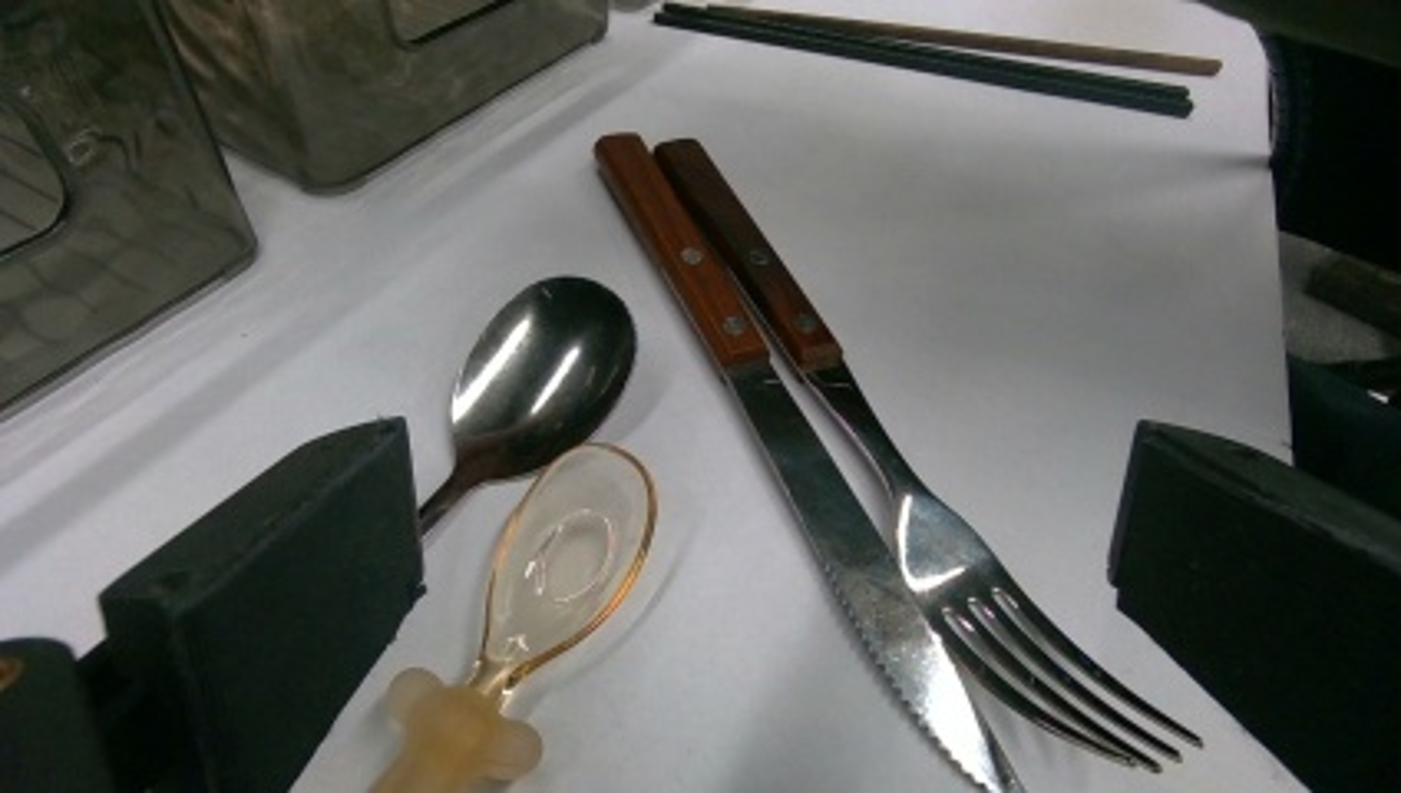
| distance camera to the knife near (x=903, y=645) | 13.9 cm. |
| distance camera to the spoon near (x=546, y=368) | 16.0 cm. |
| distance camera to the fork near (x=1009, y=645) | 14.1 cm. |
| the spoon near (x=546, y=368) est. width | 3.1 cm. |
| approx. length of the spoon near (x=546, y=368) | 5.4 cm. |
